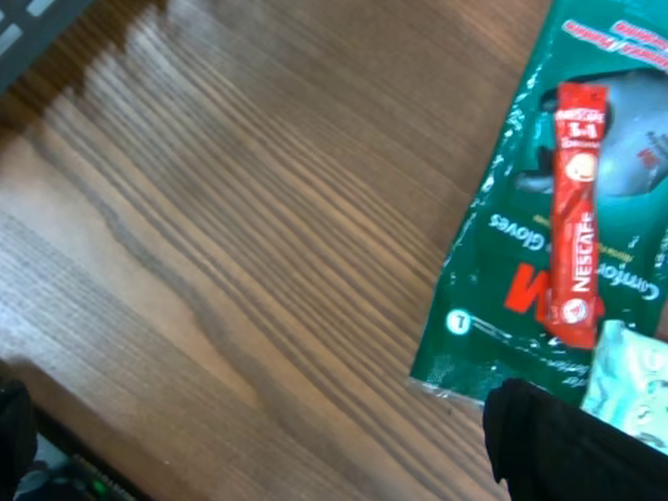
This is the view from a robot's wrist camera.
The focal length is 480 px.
From the fingertips, the distance to the packet at x=639, y=27 comes to thirteen inches.
The fingertips will meet the red coffee stick at x=583, y=99 after a gripper-frame move of seven inches right, one inch up and nine inches forward.
In the left-right direction, the pale tissue pack at x=661, y=390 is displaced from the claw by nine inches right.
